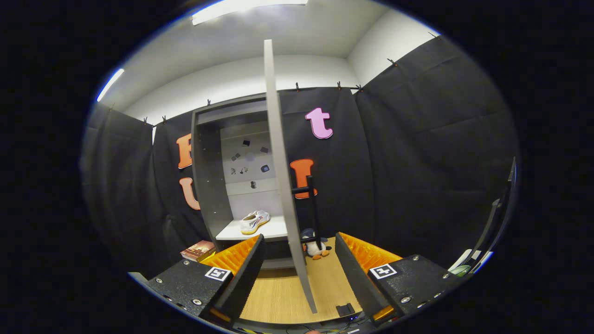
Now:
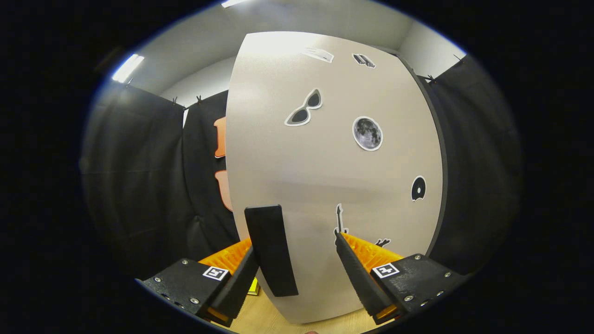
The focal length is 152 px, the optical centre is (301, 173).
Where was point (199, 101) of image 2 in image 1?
[164, 120]
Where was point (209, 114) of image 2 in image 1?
[172, 132]
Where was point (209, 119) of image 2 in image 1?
[172, 136]
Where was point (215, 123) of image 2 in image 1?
[177, 141]
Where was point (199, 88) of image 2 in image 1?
[162, 105]
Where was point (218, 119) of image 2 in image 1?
[180, 137]
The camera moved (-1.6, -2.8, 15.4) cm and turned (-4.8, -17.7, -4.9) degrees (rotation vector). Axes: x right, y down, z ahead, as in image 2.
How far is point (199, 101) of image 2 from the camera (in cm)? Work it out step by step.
Match in image 1: (164, 120)
Lens distortion: too large to triangulate
Depth ≈ 90.5 cm
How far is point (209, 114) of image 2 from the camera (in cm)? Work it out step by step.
Match in image 1: (172, 132)
Lens distortion: too large to triangulate
Depth ≈ 90.3 cm
